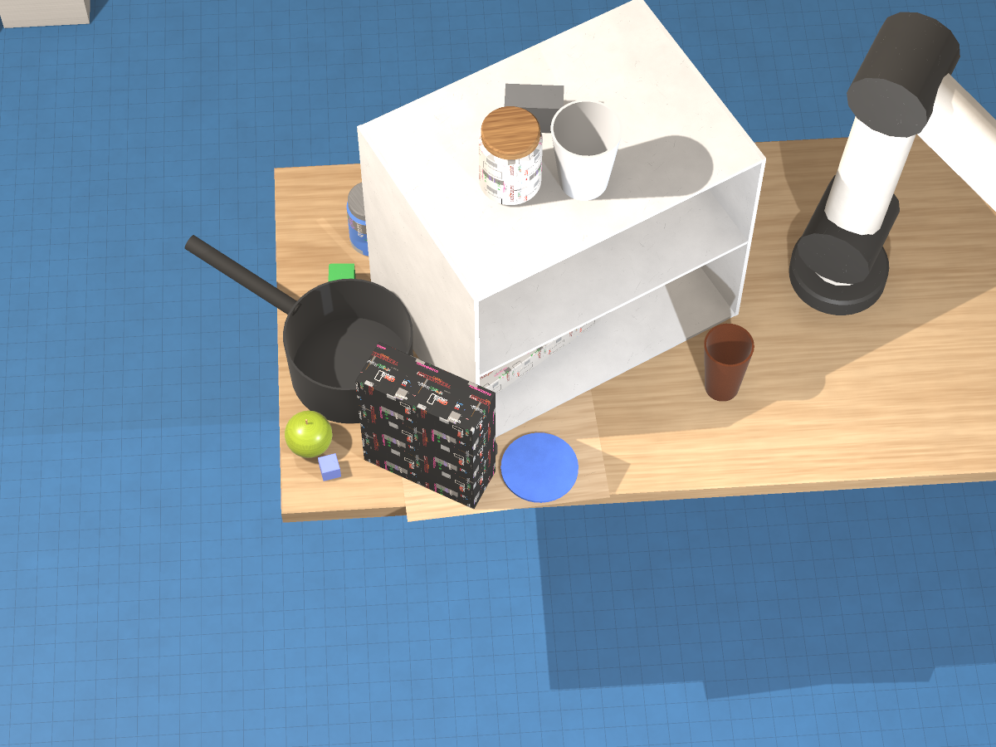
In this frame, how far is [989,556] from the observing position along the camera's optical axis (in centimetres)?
358.9

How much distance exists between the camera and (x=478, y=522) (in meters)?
3.618

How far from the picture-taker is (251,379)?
147.62 inches

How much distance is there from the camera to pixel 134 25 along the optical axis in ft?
13.521

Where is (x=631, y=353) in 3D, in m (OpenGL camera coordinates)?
(0.179, 0.027, -3.033)

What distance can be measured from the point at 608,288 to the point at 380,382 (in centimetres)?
32.5

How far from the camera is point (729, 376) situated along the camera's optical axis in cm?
293.0

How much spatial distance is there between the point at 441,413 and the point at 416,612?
2.808 feet

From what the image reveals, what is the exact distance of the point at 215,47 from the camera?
13.437 ft

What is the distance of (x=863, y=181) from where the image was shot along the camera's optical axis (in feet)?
9.304

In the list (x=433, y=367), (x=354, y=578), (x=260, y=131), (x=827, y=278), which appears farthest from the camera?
(x=260, y=131)

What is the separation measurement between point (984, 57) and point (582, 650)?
4.528ft

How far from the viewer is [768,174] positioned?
125.41 inches

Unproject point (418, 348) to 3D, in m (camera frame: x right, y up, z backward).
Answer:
(-0.106, 0.034, -3.010)

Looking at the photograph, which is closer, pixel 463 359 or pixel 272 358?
pixel 463 359

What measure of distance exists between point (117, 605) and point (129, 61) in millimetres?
1076

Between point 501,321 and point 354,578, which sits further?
point 354,578
